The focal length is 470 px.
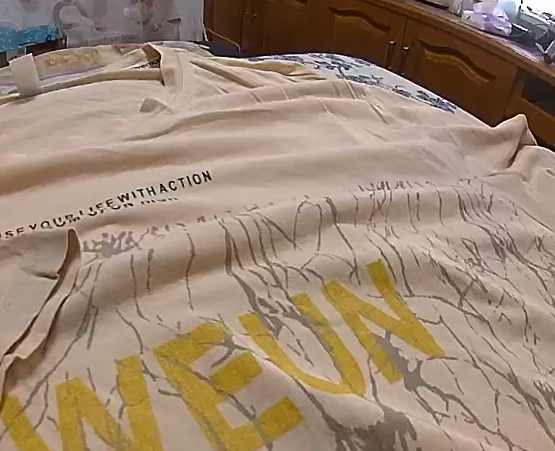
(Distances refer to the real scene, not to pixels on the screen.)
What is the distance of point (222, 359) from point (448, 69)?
138.2 cm

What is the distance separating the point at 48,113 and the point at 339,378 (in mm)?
236

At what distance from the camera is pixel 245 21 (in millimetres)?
1968

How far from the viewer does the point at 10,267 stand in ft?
0.499

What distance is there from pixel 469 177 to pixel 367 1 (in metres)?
1.400

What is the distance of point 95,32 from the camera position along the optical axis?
6.039 feet

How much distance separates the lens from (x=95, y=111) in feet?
0.897

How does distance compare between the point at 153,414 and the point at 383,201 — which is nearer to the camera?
the point at 153,414

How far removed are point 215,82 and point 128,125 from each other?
0.286ft

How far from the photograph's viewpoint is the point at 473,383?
0.150 meters

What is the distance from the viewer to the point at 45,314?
0.136 metres

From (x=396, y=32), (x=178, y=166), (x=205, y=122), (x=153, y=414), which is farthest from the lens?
(x=396, y=32)

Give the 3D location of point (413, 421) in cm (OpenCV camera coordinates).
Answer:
(4.2, 5.3, 12.5)

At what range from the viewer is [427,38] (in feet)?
4.349

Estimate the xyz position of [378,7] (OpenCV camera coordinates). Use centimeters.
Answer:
(35.9, -72.8, 142.4)

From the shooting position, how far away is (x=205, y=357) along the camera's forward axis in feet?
0.450

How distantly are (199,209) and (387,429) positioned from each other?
0.115 metres

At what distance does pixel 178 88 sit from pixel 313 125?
0.096 metres

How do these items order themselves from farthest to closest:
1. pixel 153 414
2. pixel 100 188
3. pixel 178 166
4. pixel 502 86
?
pixel 502 86 → pixel 178 166 → pixel 100 188 → pixel 153 414

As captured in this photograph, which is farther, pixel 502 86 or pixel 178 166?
pixel 502 86

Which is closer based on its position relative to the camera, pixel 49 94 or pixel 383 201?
pixel 383 201

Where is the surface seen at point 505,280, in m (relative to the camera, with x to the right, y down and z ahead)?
(0.106, 0.019, 0.199)

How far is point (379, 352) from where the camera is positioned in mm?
154
